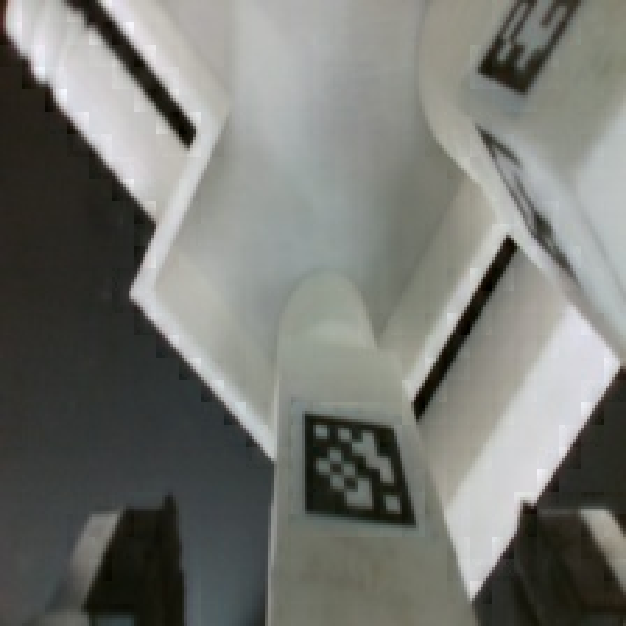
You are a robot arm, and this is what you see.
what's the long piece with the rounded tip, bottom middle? a white plastic-looking part
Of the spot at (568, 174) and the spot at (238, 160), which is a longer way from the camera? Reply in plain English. Seen from the camera, of the spot at (568, 174) and the spot at (238, 160) the further one is the spot at (238, 160).
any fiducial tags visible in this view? Yes, there are black and white square tags stuck on some of the parts.
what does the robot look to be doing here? It looks like it's handling or assembling white parts, though the exact step isn't clear.
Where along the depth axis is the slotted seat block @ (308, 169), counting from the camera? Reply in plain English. The distance from the camera to the slotted seat block @ (308, 169) is 13.6 cm.
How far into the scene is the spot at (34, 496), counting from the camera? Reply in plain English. The distance between the lens and the spot at (34, 496) is 15.7 cm.
